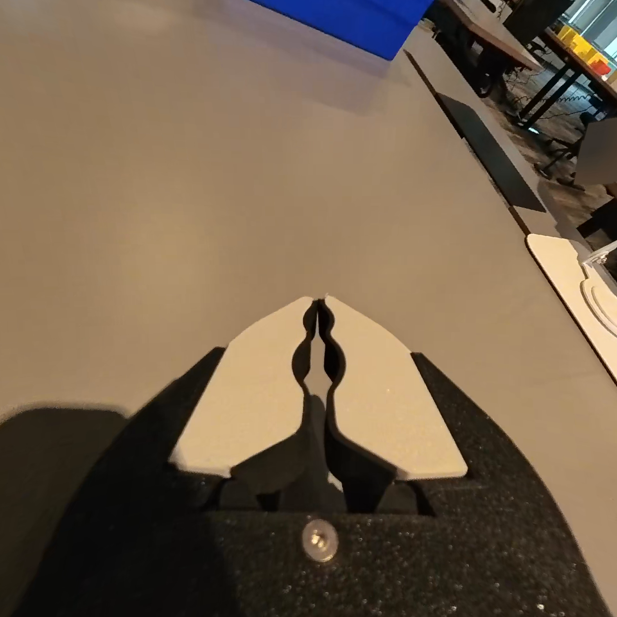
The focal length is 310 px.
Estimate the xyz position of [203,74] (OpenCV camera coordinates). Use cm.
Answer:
(-8.9, -20.2, 28.4)

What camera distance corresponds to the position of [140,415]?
73 millimetres

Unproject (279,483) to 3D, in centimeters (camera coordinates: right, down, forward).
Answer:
(-0.7, 4.2, 7.3)

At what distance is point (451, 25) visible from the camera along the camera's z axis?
6.730 ft

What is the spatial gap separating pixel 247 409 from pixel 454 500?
0.046 meters

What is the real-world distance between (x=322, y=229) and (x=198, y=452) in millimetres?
204

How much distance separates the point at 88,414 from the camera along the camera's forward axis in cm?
12.9

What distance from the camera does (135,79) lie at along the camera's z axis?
9.55 inches

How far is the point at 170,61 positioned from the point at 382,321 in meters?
0.276

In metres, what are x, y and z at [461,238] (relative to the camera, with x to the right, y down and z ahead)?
(0.161, -0.072, 0.325)

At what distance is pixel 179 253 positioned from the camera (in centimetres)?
18.3

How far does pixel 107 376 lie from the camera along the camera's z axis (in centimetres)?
13.8

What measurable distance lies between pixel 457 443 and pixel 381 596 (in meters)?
0.034

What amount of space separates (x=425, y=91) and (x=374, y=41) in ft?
0.352

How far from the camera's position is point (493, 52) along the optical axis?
2.092m

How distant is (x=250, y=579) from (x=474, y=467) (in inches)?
1.78

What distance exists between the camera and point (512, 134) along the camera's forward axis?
12.154ft

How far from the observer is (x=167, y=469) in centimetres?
6.2
